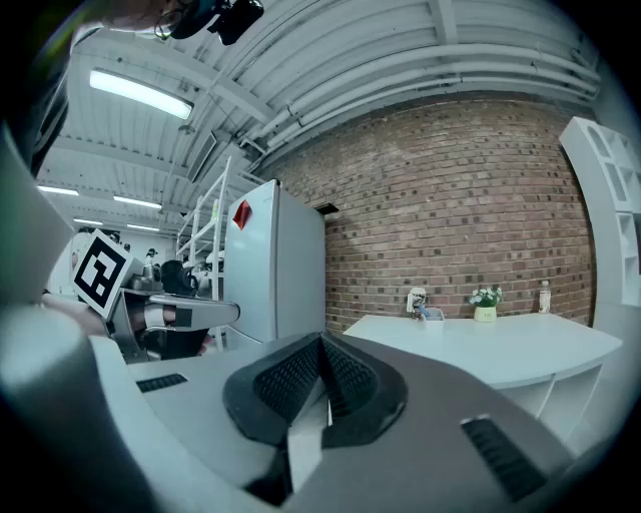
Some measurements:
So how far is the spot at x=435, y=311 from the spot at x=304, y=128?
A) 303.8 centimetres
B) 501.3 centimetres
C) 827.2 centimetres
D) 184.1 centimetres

D

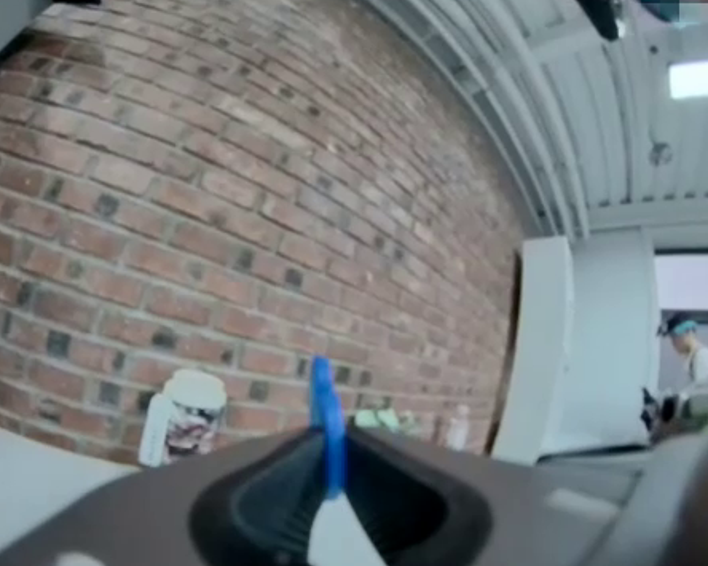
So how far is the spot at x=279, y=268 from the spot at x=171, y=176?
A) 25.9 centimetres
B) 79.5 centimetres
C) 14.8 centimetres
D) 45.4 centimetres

A

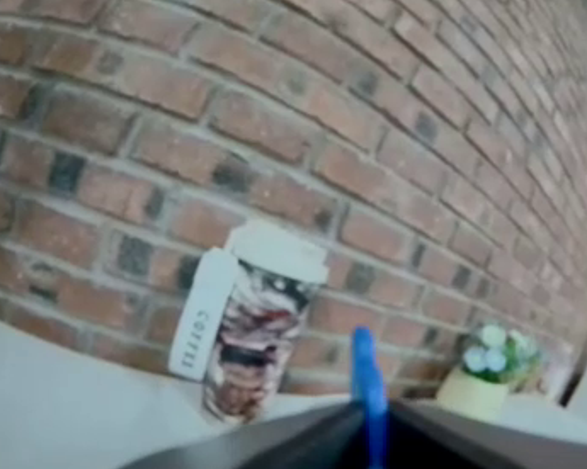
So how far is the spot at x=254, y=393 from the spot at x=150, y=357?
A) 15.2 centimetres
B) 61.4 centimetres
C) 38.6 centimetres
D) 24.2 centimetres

A

